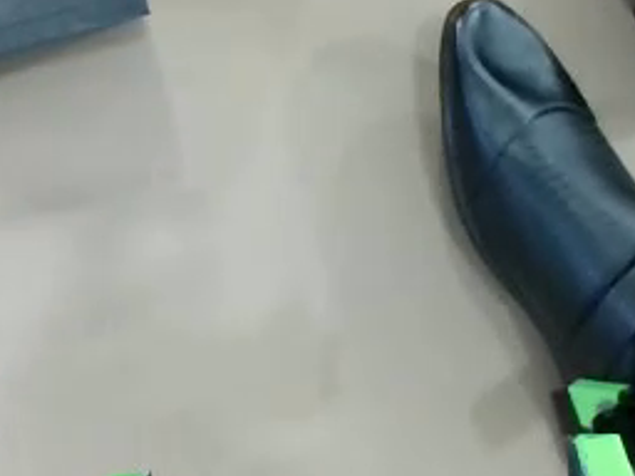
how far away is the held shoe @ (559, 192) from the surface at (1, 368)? 273 mm
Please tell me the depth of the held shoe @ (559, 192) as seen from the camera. 399 mm
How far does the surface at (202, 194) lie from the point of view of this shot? 431 mm
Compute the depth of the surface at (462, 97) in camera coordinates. 425 mm
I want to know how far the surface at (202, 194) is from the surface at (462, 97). 133 mm
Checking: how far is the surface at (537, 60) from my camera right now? 427 mm
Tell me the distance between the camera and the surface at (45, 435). 409 mm
